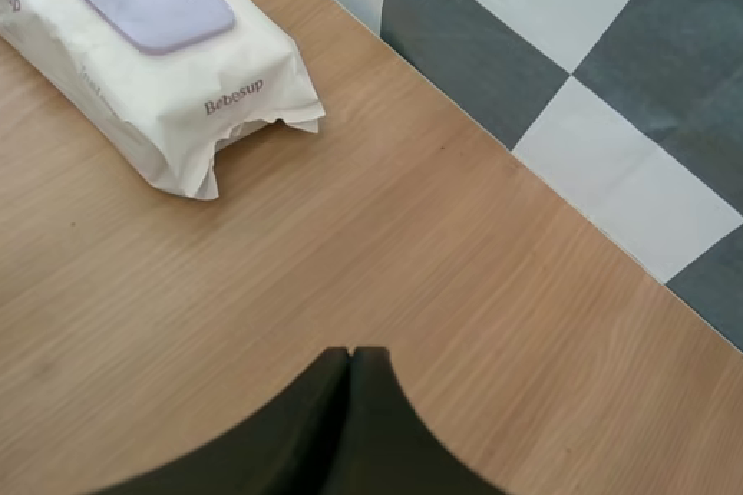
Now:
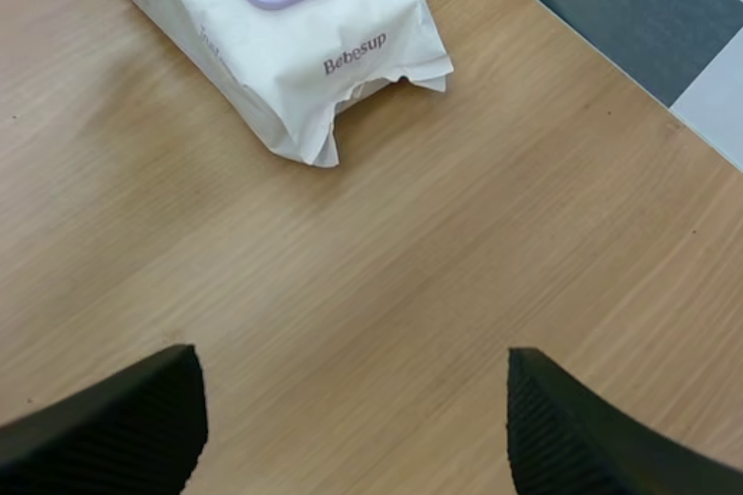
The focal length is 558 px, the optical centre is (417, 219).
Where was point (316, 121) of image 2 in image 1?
[197, 157]
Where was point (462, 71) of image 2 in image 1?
[333, 115]
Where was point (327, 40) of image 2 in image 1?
[208, 84]
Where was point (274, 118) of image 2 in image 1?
[156, 153]
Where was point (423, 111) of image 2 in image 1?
[298, 150]
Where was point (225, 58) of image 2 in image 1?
[108, 96]
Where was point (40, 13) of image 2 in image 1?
out of view
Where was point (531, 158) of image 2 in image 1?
[396, 192]
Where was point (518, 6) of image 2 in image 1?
[383, 60]
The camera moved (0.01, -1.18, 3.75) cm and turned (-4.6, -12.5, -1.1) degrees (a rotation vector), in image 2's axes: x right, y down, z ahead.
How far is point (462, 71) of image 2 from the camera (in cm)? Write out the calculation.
Same point in image 1: (333, 115)
Lens distortion: small
With the camera's turn undone = (333, 115) rotated by (4.6, 12.5, 1.1) degrees = (458, 68)
Disparity in x = 458 - 462 = -4 px, too small to triangulate
Depth by eye ≈ 36.7 cm
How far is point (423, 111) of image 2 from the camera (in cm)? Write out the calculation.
Same point in image 1: (298, 150)
Lens distortion: small
With the camera's turn undone = (298, 150) rotated by (4.6, 12.5, 1.1) degrees = (423, 105)
Disparity in y = 105 - 111 = -6 px, too small to triangulate
Depth by eye ≈ 35.1 cm
